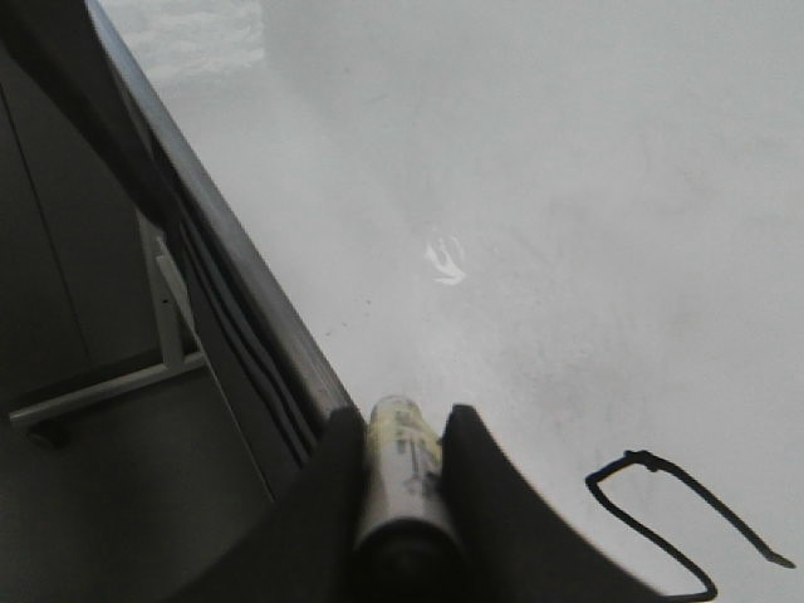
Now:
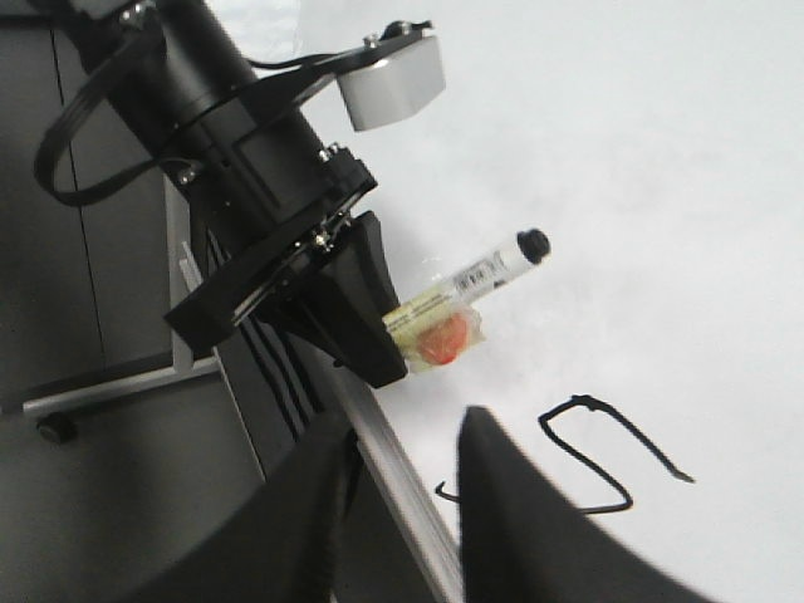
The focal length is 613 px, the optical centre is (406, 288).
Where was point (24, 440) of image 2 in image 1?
[16, 451]
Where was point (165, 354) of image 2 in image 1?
[154, 351]
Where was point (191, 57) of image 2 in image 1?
moved
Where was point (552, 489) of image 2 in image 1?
on the gripper
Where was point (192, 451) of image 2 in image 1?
[192, 448]
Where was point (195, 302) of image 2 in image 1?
moved
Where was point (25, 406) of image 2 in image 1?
[12, 416]
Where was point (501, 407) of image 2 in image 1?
[535, 463]
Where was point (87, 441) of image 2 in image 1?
[81, 446]
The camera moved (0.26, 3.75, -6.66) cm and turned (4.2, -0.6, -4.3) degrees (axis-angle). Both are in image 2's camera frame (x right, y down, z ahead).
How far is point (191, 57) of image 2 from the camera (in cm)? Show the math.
Match in image 1: it moved, so can't triangulate
Depth ≈ 23.7 cm
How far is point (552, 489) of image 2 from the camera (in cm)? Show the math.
Match in image 1: it moves with the camera, so can't triangulate
Depth ≈ 8.4 cm
